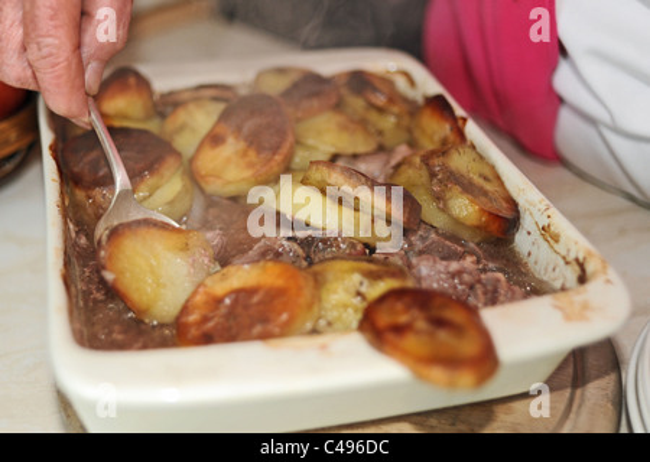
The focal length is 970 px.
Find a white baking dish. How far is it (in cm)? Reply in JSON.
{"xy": [340, 357], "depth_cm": 38.0}
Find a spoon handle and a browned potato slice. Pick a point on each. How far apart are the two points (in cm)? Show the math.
Spoon handle: at (109, 149), depth ≈ 48.6 cm
Browned potato slice: at (249, 305), depth ≈ 40.5 cm
Gap across the image ≈ 10.5 cm
Depth gap = 48.6 − 40.5 = 8.1 cm
Distance = √(gap across the image² + depth gap²) = √(10.5² + 8.1²) = 13.3 cm
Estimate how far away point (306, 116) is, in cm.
54.1
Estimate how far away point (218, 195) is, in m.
0.501
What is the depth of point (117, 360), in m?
0.377
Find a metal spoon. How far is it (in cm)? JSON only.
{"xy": [122, 181], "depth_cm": 47.5}
